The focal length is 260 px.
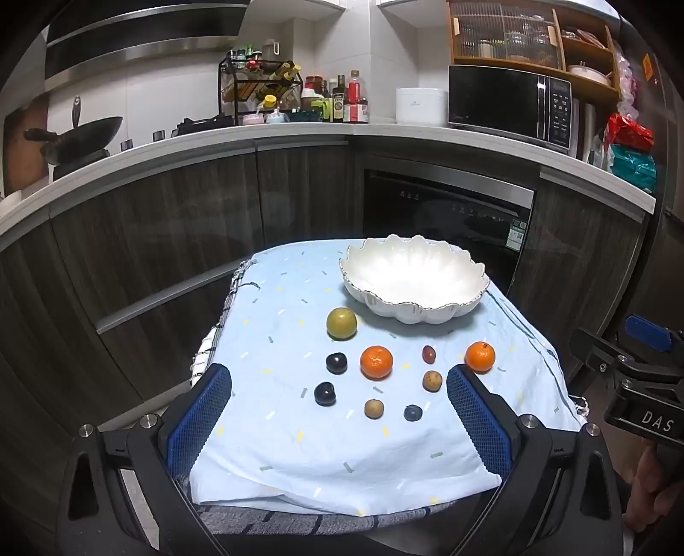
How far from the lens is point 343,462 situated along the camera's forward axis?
241 mm

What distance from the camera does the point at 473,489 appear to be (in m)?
0.195

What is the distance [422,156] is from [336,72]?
704mm

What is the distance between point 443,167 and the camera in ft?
2.191

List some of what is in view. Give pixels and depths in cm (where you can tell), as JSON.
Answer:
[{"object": "clothed tabletop", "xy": [325, 462], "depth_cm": 24.1}, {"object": "empty scalloped bowl", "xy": [444, 306]}]

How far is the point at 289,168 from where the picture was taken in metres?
0.741

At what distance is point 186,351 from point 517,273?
103.5cm

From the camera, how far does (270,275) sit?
1.894 ft

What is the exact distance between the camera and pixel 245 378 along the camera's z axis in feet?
1.106

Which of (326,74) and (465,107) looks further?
(326,74)

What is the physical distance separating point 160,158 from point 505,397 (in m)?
0.823

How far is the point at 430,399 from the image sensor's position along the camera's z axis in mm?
305

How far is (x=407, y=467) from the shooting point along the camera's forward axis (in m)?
0.232

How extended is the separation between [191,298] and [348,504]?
0.685m

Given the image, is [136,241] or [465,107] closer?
[136,241]

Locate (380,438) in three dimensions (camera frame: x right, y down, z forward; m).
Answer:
(0.048, 0.168, 0.262)

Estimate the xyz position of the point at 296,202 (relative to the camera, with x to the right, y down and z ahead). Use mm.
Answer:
(-135, -288, 813)

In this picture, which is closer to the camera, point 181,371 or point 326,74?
point 181,371
